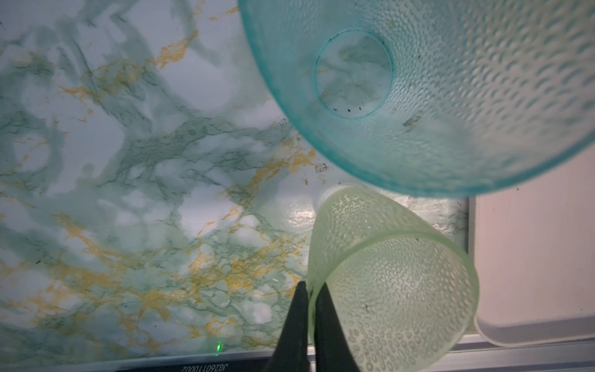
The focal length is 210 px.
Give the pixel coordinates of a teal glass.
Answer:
(418, 96)

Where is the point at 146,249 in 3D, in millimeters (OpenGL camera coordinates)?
(-140, -61, -177)

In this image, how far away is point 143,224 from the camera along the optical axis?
0.563ft

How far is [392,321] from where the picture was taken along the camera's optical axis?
0.378 ft

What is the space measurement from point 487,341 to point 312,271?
21.9 cm

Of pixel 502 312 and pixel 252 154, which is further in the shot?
pixel 502 312

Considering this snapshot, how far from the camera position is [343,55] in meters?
0.14

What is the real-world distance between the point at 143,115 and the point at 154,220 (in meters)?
0.08

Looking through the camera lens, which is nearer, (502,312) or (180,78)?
(180,78)

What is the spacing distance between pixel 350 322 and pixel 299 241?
6.9 cm

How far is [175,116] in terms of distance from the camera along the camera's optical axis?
0.15 meters

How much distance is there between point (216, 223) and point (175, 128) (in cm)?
7.5

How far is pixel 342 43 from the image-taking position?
0.457ft

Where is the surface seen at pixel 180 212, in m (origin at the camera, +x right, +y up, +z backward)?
(-0.106, -0.030, -0.169)

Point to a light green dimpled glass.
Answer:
(396, 290)

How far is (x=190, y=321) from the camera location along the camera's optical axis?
0.19 metres

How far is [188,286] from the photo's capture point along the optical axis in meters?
0.18

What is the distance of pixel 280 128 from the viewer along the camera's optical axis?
153 millimetres

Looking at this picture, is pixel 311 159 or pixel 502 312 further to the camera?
pixel 502 312
